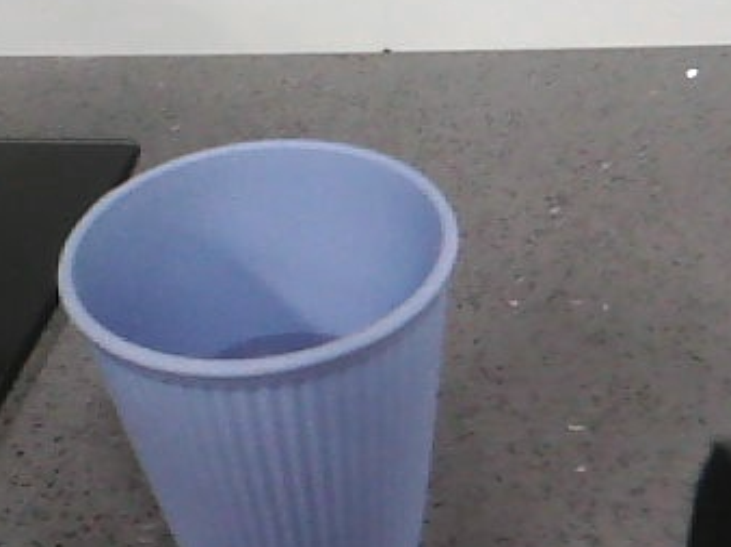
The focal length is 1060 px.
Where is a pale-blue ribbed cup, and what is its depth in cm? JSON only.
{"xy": [256, 286], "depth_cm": 27.0}
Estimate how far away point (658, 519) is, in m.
0.29
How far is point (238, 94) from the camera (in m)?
0.52
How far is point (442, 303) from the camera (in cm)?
21.1
